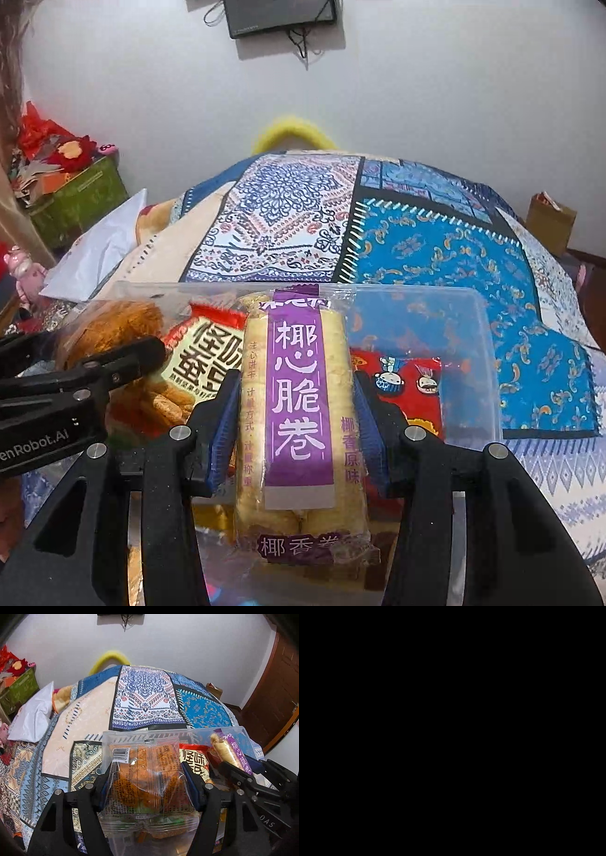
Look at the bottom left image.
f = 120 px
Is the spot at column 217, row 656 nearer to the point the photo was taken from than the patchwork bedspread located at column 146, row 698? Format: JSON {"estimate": false}
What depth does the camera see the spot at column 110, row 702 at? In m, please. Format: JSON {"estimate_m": 0.264}
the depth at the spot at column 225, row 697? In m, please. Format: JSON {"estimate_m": 1.447}
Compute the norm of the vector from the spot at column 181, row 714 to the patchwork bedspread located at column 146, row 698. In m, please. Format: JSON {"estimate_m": 0.101}
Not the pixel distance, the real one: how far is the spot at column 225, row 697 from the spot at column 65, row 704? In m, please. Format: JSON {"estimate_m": 1.928}
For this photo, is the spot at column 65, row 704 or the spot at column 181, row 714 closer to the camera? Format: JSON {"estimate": "spot at column 181, row 714"}
